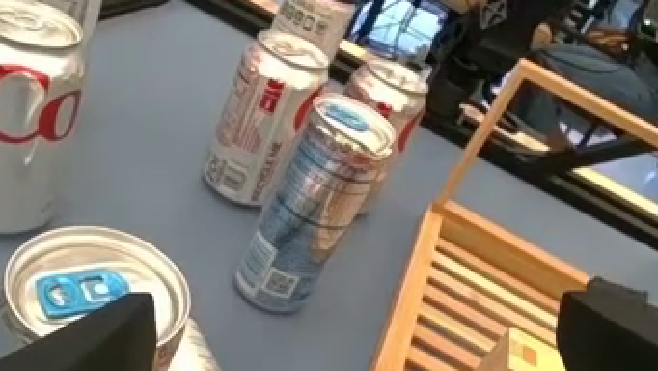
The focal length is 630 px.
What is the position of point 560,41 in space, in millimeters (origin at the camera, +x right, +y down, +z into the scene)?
(688, -428, 1912)

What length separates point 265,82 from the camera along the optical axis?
426mm

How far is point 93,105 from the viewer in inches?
20.19

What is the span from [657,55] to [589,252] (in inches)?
58.04

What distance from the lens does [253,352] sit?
1.185ft

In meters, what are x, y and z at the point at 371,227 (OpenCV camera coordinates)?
(0.036, 0.036, 0.539)

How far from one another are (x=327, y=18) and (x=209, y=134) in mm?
153

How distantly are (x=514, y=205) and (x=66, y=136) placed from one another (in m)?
0.486

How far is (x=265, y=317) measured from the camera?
0.389m

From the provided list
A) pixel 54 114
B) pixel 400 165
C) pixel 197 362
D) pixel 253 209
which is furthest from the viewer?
pixel 400 165

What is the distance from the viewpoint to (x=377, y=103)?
0.468 m

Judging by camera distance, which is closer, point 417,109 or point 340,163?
point 340,163

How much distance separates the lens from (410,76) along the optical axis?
19.40 inches

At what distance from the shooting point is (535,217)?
26.80 inches

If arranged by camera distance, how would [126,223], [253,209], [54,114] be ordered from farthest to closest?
[253,209], [126,223], [54,114]

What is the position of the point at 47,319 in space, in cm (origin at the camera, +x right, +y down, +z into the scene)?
(-7.5, 3.6, 16.1)

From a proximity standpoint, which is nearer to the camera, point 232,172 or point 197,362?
point 197,362

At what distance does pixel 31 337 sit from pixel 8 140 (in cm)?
19.1

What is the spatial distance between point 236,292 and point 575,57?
5.378 feet

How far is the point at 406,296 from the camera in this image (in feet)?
1.439

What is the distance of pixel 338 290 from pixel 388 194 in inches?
7.06

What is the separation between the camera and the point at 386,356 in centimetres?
38.0
